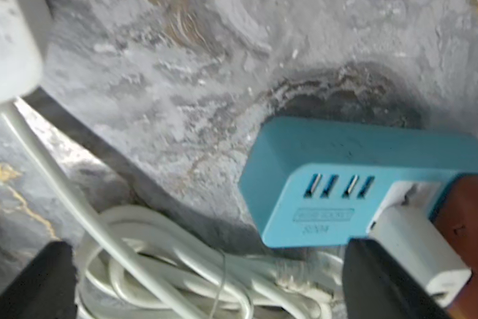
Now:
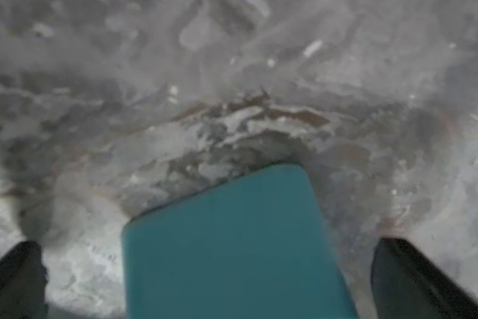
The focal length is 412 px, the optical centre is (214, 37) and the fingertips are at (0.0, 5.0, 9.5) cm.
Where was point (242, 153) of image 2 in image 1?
[289, 109]
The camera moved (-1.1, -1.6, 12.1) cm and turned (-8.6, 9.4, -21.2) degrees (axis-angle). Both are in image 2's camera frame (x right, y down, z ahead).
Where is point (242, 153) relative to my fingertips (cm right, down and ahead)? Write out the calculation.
In image 1: (289, 109)
Lens distortion: small
Without the rotation = (289, 109) rotated by (8.6, -9.4, 21.2) degrees = (202, 57)
Disparity in y = 57 − 153 = -96 px
Pixels from centre = 57 − 37 = 20 px
Depth = (focal length × move down − pixels from centre × move ahead) ÷ disparity = (412 × (-1.6) − 20 × 12.1) ÷ (-96) = (-659.2 − 242) ÷ (-96) = -901.2 ÷ (-96) = 9.4 cm
Right of the camera = (x − centre x) × depth ÷ focal length = (242 − 214) × 9.4 ÷ 412 = 0.6 cm
Down from the camera = (y − centre y) × depth ÷ focal length = (153 − 37) × 9.4 ÷ 412 = 2.6 cm
From the fingertips = (right, down, depth) − fingertips = (0.6, 2.6, 9.4) − (0.0, 5.0, 9.5) = (0.6, -2.4, -0.1) cm
Would the fingertips close on that exact spot? no
